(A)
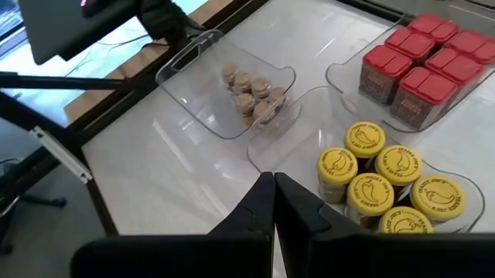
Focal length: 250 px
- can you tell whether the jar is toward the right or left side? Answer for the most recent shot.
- Right.
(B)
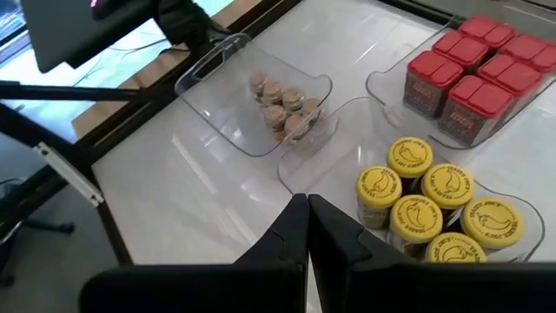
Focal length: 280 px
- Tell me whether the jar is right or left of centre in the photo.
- Right.
